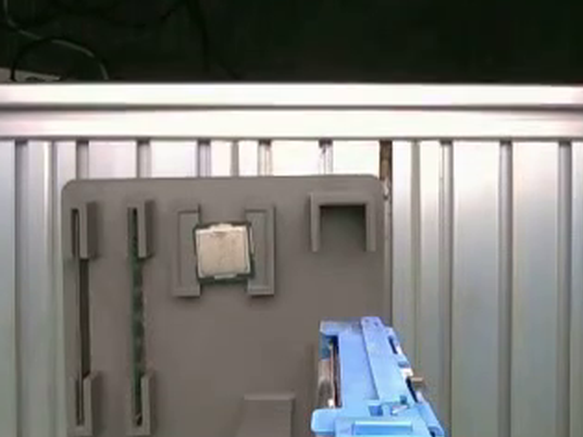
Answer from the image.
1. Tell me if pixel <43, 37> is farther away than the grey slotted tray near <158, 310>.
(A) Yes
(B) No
(A)
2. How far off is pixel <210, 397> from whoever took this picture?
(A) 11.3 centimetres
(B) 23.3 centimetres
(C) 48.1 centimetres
(C)
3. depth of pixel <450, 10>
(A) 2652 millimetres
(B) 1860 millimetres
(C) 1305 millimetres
(C)
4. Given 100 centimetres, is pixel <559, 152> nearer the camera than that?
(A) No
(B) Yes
(B)
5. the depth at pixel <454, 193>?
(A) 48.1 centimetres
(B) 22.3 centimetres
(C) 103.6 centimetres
(A)
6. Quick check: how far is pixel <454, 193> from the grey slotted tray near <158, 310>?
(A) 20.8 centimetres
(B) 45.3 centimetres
(A)
